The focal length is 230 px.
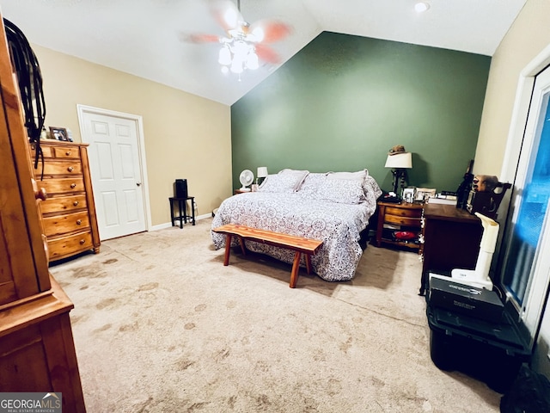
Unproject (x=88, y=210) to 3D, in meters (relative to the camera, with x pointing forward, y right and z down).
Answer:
(2.86, -2.30, 0.05)

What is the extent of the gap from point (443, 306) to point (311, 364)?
896 mm

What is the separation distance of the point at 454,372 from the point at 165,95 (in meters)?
4.84

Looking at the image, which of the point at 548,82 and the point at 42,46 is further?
the point at 42,46

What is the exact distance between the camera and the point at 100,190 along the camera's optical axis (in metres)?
3.39

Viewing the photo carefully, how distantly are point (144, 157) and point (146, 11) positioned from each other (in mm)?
1963

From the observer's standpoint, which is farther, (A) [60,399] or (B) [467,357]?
(B) [467,357]

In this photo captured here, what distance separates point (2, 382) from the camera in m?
0.69

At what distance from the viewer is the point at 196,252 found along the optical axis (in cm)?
308

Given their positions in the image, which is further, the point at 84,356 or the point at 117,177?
the point at 117,177

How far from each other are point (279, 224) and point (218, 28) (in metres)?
2.71

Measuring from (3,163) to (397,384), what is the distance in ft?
6.20

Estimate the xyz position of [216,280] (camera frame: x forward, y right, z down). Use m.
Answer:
(2.36, -0.60, 0.74)

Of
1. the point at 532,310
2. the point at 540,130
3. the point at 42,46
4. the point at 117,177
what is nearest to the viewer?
the point at 532,310

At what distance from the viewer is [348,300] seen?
2.03 meters

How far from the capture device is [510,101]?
2086mm

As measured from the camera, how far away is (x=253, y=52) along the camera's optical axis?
2.60m

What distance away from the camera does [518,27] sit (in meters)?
2.01

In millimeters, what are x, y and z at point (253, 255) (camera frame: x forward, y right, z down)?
(2994, -271, 637)

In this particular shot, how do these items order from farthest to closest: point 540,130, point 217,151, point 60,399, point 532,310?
point 217,151 > point 540,130 > point 532,310 > point 60,399

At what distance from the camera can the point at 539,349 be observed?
128 cm

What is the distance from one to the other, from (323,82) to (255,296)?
3641 mm

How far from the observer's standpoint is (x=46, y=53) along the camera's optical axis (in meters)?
2.72
